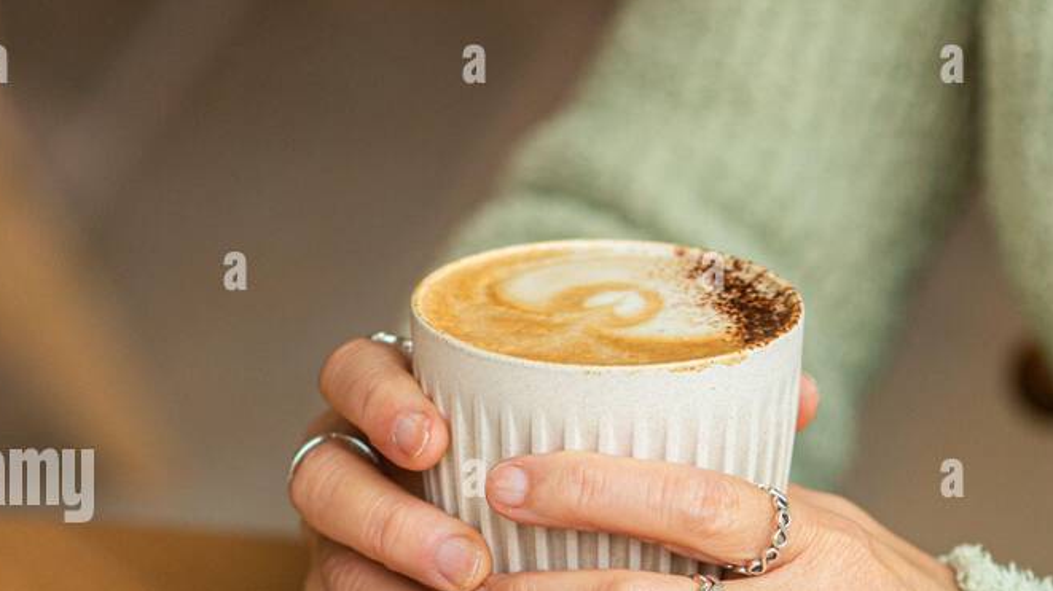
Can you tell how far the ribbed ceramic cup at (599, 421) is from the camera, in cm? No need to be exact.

~85 cm

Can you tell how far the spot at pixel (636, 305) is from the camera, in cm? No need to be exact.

~91 cm

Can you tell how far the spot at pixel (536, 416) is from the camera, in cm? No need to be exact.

~86 cm

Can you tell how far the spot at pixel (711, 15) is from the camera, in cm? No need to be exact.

~123 cm

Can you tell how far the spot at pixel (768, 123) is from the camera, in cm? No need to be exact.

~123 cm

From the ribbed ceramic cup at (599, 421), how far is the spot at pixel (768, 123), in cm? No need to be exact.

~41 cm

